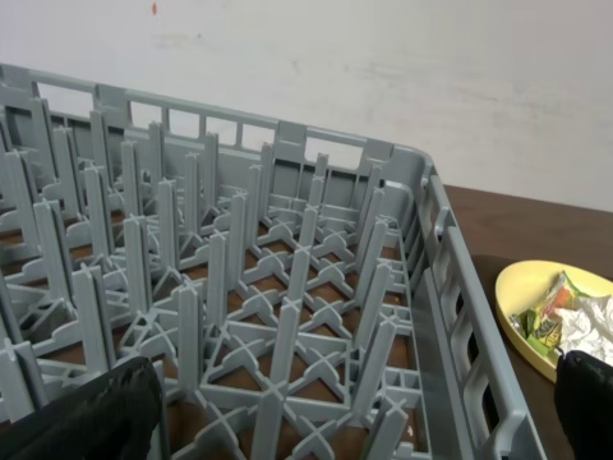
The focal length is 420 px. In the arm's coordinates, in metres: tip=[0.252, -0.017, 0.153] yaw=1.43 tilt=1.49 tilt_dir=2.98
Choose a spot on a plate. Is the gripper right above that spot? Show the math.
Plate: pixel (525, 279)
Spot straight below the gripper: below the picture
Error right in the picture: about 0.216 m
Error up in the picture: about 0.275 m
Picture right, in the arm's axes = (cos(yaw), sin(yaw)) = (cos(1.43), sin(1.43)) = (0.140, 0.990)
Picture up, in the arm's axes = (-sin(yaw), cos(yaw)) = (-0.990, 0.140)
Move = error right * picture right + error up * picture up = 0.216 * (0.140, 0.990) + 0.275 * (-0.990, 0.140) = (-0.242, 0.252) m
New position = tip + move = (0.252, -0.017) + (-0.242, 0.252) = (0.010, 0.235) m
Distance to move = sqrt((-0.242)^2 + 0.252^2) = 0.349 m
Lined up (within 0.02 m)? 0.349 >= 0.02, so no
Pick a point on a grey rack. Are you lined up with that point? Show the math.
Grey rack: pixel (134, 253)
Spot straight below the gripper: below the picture
Error right in the picture: about -0.119 m
Error up in the picture: about 0.156 m
Picture right, in the arm's axes = (cos(yaw), sin(yaw)) = (cos(1.43), sin(1.43)) = (0.140, 0.990)
Picture up, in the arm's axes = (-sin(yaw), cos(yaw)) = (-0.990, 0.140)
Move = error right * picture right + error up * picture up = -0.119 * (0.140, 0.990) + 0.156 * (-0.990, 0.140) = (-0.171, -0.096) m
New position = tip + move = (0.252, -0.017) + (-0.171, -0.096) = (0.081, -0.113) m
Distance to move = sqrt((-0.171)^2 + (-0.096)^2) = 0.196 m
Lined up (within 0.02 m)? 0.196 >= 0.02, so no
